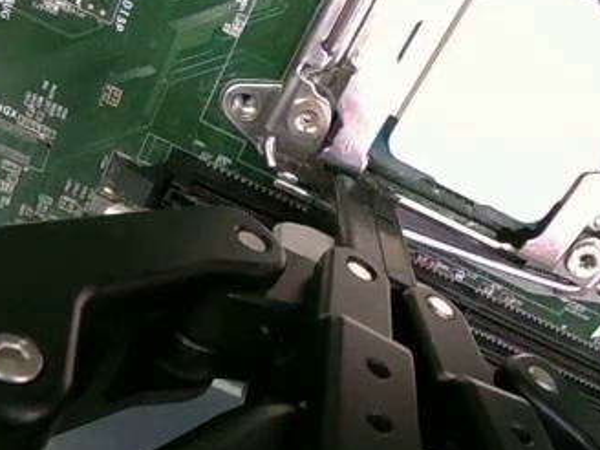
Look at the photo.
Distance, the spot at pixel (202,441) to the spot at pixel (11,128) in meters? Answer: That's roughly 0.104 meters.
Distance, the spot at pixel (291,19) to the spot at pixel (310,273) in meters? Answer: That's roughly 0.055 meters.
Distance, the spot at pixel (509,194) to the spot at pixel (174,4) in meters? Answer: That's roughly 0.078 meters.
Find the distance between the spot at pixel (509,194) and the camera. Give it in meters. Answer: The camera is 0.151 meters from the spot at pixel (509,194).
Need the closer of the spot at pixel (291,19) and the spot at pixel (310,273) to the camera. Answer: Pretty sure it's the spot at pixel (310,273).
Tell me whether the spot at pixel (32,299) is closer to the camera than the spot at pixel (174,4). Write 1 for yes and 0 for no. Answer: 1
